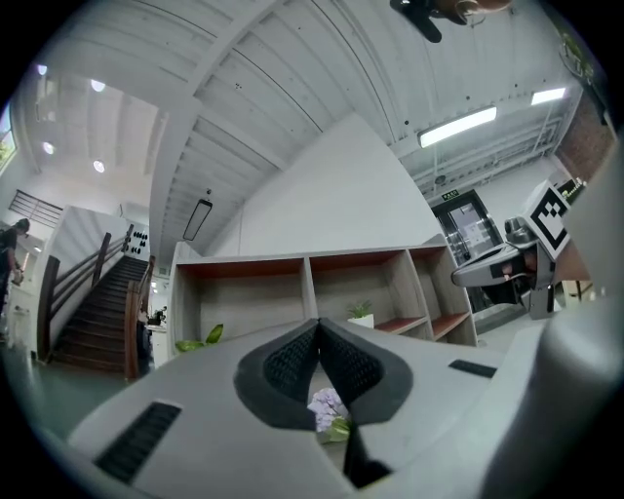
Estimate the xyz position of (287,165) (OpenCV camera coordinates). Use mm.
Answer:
(-312, -982, 1578)

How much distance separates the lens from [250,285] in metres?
0.404

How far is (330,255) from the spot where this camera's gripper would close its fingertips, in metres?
0.243

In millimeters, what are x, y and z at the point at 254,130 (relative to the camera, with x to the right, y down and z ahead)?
(-604, -1223, 1212)

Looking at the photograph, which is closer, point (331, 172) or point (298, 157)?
point (331, 172)

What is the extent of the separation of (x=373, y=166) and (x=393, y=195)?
0.968 feet

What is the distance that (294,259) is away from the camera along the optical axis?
0.330m

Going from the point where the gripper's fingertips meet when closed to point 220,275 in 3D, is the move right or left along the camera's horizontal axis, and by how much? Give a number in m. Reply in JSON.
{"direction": "left", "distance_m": 0.265}

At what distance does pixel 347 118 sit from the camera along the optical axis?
1.206m

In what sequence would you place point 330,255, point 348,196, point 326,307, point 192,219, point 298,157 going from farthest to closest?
1. point 192,219
2. point 298,157
3. point 348,196
4. point 326,307
5. point 330,255

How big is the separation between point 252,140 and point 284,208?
0.775m

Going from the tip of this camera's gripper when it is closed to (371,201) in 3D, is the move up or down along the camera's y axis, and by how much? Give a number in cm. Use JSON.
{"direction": "up", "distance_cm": 35.0}

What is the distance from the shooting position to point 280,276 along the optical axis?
17.07 inches

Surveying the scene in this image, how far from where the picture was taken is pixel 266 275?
1.385 feet

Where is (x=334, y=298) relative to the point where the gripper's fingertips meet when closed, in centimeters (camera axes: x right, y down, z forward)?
(5.7, 10.2, 32.8)

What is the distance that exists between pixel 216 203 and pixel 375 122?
2445 mm

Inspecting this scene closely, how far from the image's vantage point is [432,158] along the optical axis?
162.7 cm

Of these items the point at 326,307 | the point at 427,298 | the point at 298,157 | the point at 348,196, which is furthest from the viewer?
the point at 298,157

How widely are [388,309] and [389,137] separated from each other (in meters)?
2.028

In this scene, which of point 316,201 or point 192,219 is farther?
point 192,219

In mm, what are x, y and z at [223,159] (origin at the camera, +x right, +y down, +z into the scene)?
(-1082, -1078, 1450)

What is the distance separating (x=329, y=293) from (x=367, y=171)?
906 millimetres

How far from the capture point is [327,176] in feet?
3.788

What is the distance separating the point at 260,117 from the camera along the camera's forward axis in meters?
1.112

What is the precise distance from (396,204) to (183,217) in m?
3.053

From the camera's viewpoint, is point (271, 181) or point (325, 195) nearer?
point (325, 195)

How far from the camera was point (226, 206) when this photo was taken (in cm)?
211.9
